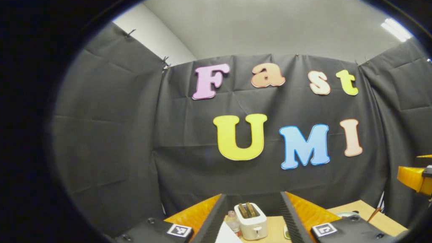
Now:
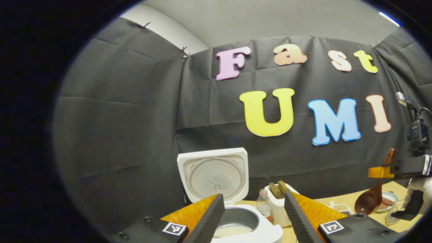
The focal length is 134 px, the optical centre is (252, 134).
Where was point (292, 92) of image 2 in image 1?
[265, 118]
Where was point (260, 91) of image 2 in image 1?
[234, 115]
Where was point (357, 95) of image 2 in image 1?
[331, 120]
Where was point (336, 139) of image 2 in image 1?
[304, 163]
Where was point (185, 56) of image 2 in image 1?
[166, 67]
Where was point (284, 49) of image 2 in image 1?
[264, 69]
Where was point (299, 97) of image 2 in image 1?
[272, 122]
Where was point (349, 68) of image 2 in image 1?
[327, 91]
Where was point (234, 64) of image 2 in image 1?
[211, 83]
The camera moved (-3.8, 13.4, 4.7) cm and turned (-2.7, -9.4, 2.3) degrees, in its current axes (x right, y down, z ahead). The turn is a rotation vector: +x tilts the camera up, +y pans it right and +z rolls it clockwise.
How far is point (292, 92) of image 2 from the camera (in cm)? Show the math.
In image 1: (265, 118)
Lens distortion: too large to triangulate
Depth ~ 81.4 cm
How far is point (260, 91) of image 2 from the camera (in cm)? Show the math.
In image 1: (234, 115)
Lens distortion: too large to triangulate
Depth ~ 85.8 cm
